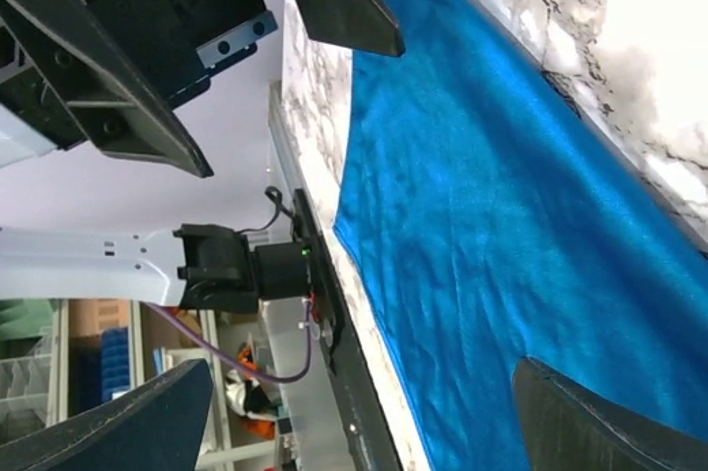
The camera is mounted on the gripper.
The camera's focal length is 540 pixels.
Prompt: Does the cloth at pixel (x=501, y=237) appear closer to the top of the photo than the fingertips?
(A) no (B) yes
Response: B

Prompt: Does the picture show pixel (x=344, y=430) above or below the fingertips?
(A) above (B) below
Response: B

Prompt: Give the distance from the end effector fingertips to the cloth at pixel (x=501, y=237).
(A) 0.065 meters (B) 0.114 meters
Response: B

